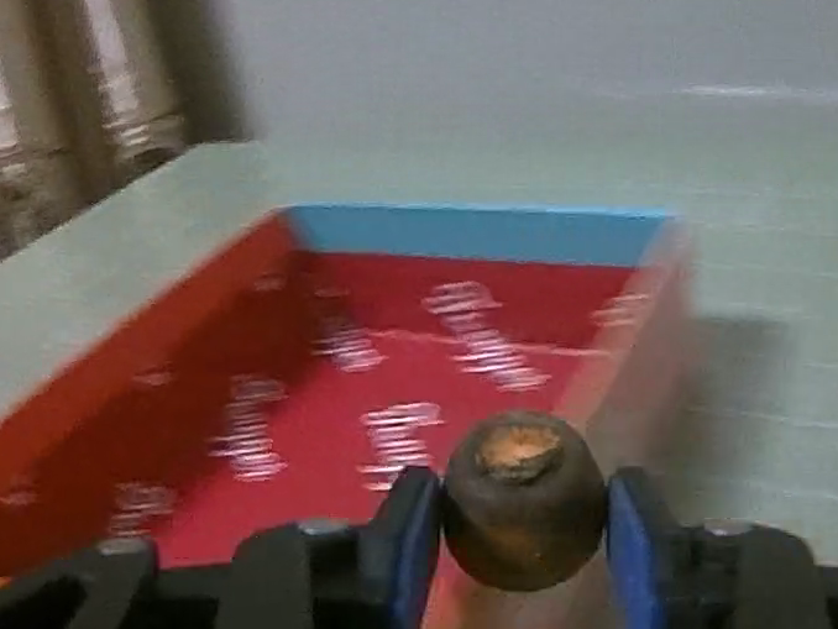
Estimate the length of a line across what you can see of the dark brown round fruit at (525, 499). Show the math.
True size: about 2.6 cm
Endpoints: (525, 410), (525, 592)
Size in pixels = 592 - 410 = 182 px
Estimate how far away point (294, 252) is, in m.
0.355
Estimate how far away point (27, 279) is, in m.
0.482
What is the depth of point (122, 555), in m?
0.085
